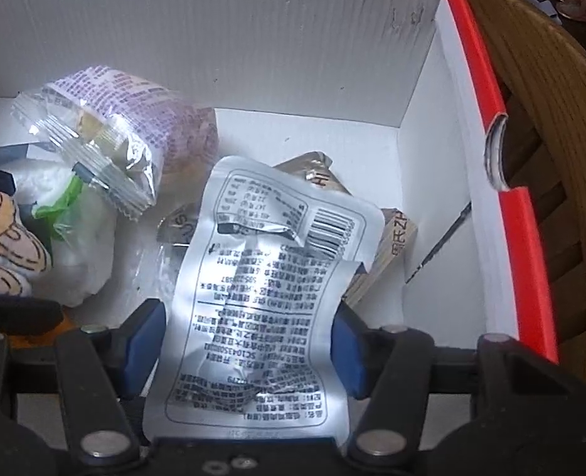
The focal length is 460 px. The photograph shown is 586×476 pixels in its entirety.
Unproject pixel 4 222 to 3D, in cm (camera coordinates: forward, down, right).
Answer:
(14.9, -0.4, -10.6)

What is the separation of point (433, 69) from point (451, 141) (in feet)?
0.16

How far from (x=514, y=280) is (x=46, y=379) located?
0.12 metres

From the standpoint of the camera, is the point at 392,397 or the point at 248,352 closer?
the point at 392,397

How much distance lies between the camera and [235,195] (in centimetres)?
16.2

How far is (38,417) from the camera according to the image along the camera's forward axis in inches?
6.84

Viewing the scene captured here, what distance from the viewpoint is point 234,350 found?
0.14m

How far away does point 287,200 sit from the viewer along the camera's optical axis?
16.4 centimetres

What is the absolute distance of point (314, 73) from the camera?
234mm

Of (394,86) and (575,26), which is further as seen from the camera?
(575,26)

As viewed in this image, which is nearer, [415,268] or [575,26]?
[415,268]

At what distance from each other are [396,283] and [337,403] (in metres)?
0.09

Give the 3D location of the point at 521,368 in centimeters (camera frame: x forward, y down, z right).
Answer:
(8.1, 2.6, 4.5)

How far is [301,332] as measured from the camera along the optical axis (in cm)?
13.8

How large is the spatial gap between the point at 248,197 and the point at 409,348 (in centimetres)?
8.8

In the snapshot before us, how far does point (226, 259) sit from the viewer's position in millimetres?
147

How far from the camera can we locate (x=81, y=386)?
0.07m

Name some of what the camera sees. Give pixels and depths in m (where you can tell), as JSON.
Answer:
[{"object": "brown packet", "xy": [388, 243]}, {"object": "silver printed pouch", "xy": [256, 274], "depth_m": 0.142}]
